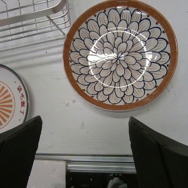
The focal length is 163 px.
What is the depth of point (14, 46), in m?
0.358
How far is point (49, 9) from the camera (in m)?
0.237
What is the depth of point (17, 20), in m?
0.247
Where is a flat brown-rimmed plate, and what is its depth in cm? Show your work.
Pixel: (119, 53)
Edge pixels: (63, 55), (177, 55)
Size in the image = 177 - 63 = 114 px
Physical size ≈ 20.6 cm
Depth = focal length × physical size / size in the image = 163 × 20.6 / 114 = 29.5 cm
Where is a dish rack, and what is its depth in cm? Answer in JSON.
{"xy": [12, 20], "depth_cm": 24.6}
